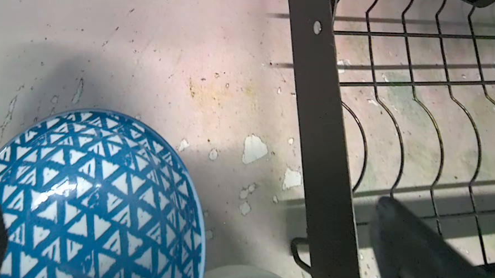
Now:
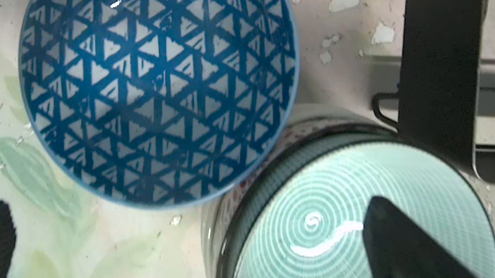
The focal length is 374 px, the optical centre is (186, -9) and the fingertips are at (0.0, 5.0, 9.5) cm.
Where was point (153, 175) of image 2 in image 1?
out of view
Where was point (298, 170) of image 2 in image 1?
out of view
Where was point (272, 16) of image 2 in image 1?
[181, 194]
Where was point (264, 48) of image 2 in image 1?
[178, 222]
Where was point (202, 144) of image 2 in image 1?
out of view
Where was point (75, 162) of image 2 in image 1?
out of view
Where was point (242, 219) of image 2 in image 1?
out of view
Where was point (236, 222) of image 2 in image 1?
out of view
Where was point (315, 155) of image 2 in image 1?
out of view
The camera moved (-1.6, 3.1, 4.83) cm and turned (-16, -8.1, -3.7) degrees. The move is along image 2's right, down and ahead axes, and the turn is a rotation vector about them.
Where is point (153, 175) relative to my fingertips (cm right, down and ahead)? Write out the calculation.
In image 1: out of view, so can't triangulate
Depth ≈ 16.3 cm
Right of the camera ≈ -1.4 cm
Down from the camera ≈ 7.5 cm
Offset = (right, down, depth) − fingertips = (-1.4, 7.5, 16.3) − (0.0, 5.0, 9.5) = (-1.4, 2.5, 6.8) cm
If I closed now, would that point be between the fingertips? no
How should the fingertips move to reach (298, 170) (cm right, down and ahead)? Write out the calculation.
In image 1: out of view, so can't triangulate
Depth ≈ 14.1 cm
Right of the camera ≈ 4.2 cm
Down from the camera ≈ 6.3 cm
Offset = (right, down, depth) − fingertips = (4.2, 6.3, 14.1) − (0.0, 5.0, 9.5) = (4.2, 1.3, 4.6) cm
If I closed now, would that point be between the fingertips? no
